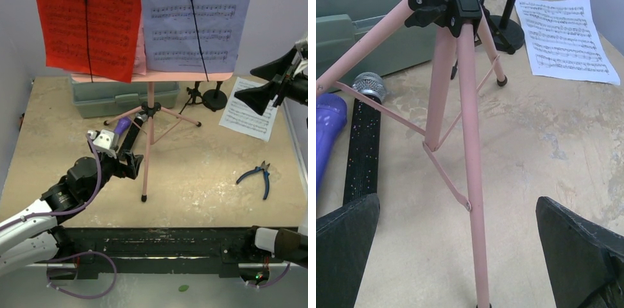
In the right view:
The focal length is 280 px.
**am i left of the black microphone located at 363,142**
no

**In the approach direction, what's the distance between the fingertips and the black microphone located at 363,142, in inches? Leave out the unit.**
7.0

